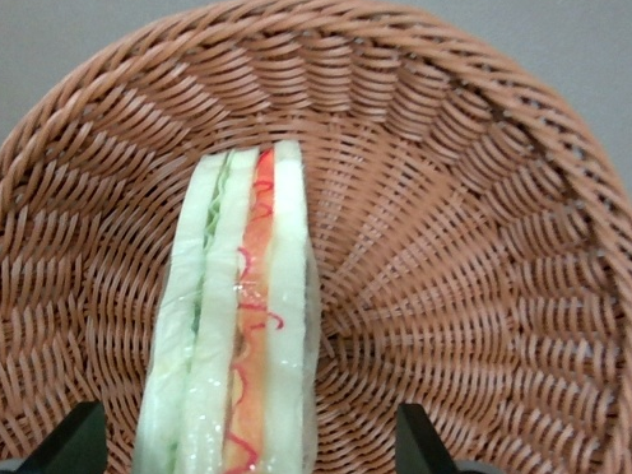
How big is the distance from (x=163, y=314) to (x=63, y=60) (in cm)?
15.8

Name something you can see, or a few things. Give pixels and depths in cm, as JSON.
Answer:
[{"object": "basket", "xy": [479, 259], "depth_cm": 23.7}, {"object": "sandwich", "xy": [231, 348], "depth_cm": 15.2}]

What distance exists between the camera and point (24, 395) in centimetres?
22.3

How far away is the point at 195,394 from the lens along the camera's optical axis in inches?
5.62

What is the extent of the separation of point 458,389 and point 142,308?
0.16 metres

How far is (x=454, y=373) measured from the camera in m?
0.24

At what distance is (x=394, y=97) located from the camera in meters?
0.21

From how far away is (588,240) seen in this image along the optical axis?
198 mm

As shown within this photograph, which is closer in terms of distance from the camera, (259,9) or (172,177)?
(259,9)

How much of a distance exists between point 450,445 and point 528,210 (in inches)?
4.76

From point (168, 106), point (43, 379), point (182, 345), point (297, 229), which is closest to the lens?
point (182, 345)

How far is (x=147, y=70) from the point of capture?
0.631 ft

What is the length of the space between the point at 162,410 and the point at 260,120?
0.456 ft

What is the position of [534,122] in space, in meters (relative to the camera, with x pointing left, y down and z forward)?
(-0.080, -0.042, 0.186)

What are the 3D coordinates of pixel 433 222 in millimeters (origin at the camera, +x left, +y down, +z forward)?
(-55, -7, 235)

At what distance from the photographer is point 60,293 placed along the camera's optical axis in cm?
23.4

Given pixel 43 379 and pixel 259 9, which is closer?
pixel 259 9

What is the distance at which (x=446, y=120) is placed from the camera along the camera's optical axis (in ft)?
0.69
